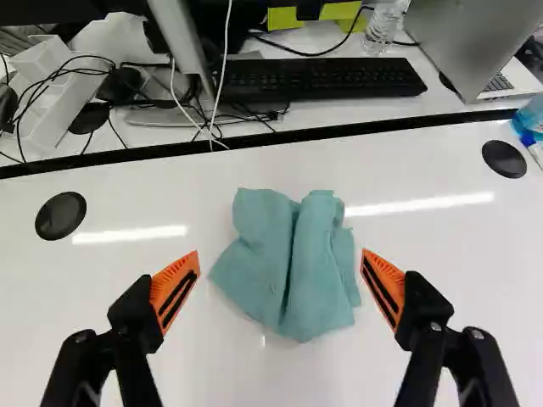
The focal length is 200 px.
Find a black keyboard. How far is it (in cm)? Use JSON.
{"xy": [318, 80], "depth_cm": 42.5}
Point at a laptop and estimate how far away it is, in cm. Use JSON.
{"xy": [475, 43], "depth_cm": 37.4}
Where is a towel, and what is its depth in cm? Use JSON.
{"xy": [293, 271], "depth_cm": 28.0}
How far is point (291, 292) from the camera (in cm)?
27.1
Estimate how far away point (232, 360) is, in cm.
26.0
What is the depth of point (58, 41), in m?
0.357
